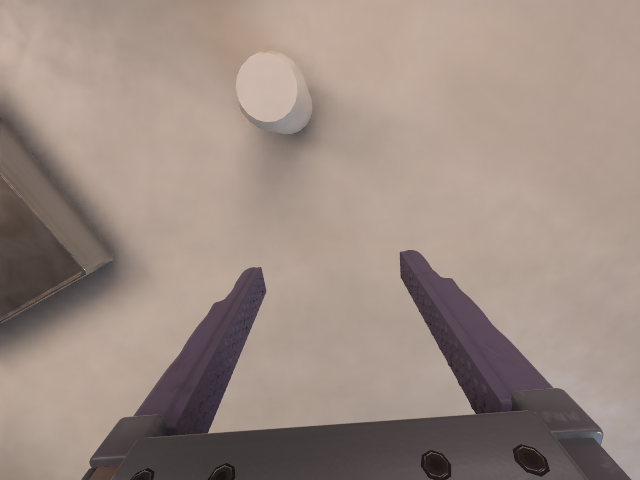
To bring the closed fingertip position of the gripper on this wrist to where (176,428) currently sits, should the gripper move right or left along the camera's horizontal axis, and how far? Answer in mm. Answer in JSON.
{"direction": "left", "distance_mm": 44}

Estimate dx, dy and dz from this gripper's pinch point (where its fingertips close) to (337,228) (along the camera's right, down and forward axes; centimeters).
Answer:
(2.0, -3.7, 26.4)

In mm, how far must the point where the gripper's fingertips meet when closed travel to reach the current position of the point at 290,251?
283

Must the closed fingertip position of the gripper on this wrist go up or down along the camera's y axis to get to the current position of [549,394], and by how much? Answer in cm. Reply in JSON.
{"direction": "down", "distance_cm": 1.7}

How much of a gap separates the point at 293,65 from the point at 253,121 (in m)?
0.062

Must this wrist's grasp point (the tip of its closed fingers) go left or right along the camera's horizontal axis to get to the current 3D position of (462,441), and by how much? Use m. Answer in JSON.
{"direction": "right", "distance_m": 0.019}

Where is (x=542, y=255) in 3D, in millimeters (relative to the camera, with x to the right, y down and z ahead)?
(347, 24, 436)

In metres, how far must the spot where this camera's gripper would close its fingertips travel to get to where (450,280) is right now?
0.067

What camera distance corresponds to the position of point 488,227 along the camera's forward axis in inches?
16.69

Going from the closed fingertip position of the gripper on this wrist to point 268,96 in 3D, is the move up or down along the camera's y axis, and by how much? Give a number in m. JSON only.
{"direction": "up", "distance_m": 0.150}

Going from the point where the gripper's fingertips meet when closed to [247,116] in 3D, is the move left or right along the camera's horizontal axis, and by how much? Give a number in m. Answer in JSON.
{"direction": "left", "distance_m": 0.077}

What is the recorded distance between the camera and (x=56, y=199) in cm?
40.7

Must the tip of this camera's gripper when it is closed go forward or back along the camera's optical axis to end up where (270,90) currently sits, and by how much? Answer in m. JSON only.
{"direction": "forward", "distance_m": 0.087}

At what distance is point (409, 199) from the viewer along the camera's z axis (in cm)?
41.3

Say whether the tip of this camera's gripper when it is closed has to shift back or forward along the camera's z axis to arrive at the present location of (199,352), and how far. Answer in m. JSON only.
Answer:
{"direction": "back", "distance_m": 0.069}

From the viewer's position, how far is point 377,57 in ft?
1.166

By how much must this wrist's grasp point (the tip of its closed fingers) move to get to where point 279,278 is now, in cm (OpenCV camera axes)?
(-7.3, 4.4, 29.4)

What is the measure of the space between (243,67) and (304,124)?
0.403ft

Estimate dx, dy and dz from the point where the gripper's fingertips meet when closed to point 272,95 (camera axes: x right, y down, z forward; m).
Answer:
(-0.050, -0.151, 0.088)

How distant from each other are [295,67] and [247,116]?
6.3cm
